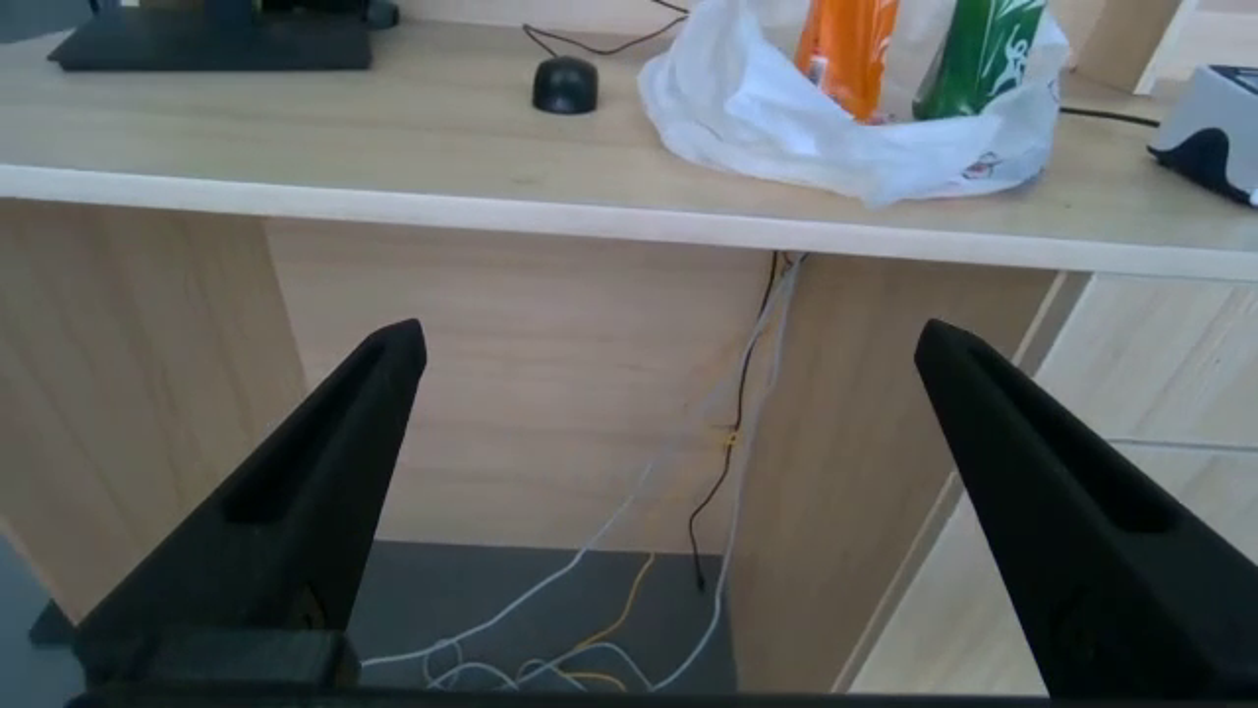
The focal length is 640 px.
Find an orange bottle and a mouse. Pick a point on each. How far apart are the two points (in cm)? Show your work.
Orange bottle: pixel (840, 58), depth ≈ 44.6 cm
Mouse: pixel (565, 81), depth ≈ 48.9 cm
Gap across the image ≈ 19.6 cm
Depth gap = 48.9 − 44.6 = 4.3 cm
Distance = √(gap across the image² + depth gap²) = √(19.6² + 4.3²) = 20.1 cm
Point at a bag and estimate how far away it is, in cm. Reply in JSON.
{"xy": [740, 115], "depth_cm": 32.8}
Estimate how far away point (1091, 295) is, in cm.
39.0
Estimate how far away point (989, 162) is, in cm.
38.7
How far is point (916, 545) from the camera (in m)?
0.559
